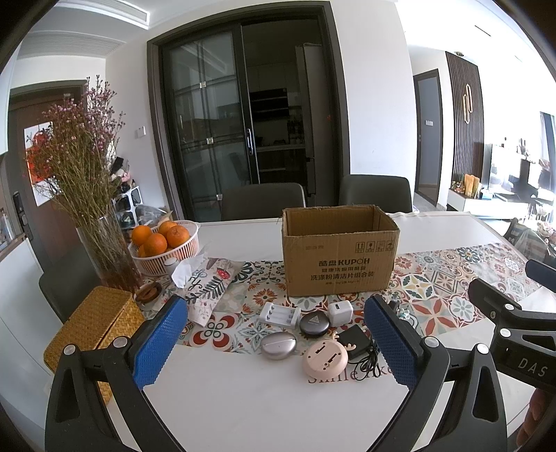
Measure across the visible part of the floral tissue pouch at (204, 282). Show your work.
Real span: about 8.0 cm
Edge pixels: (191, 275), (222, 294)
Span in pixels = sqrt((222 - 191)^2 + (294 - 275)^2) = 36 px
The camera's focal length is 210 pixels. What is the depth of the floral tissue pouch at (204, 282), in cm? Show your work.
Depth = focal length * real span / span in pixels = 210 * 8.0 / 36 = 46.7 cm
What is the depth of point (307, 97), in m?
1.47
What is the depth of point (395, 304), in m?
0.36
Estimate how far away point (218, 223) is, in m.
0.87
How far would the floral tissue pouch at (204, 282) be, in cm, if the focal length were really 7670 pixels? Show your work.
Depth = focal length * real span / span in pixels = 7670 * 8.0 / 36 = 1704.4 cm
